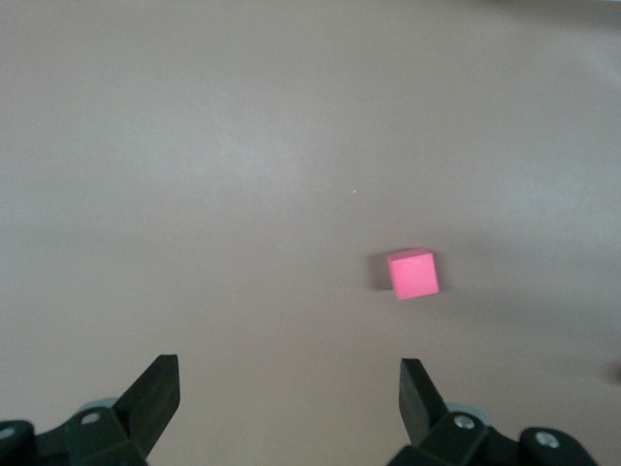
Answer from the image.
Which way is the pink cube at (x=412, y=267), left or right of the gripper jaws?
right

62cm forward along the gripper axis — would that still leave it short of the pink cube at (x=412, y=267)?
No.

